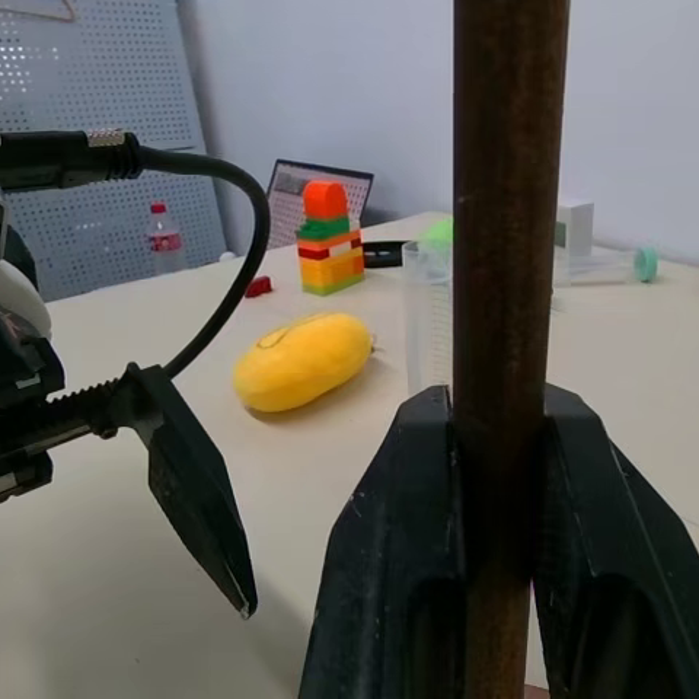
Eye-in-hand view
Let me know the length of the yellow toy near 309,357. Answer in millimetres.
Around 102mm long.
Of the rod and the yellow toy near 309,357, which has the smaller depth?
Closer: the rod
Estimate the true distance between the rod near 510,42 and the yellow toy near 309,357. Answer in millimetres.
Estimated: 332mm.
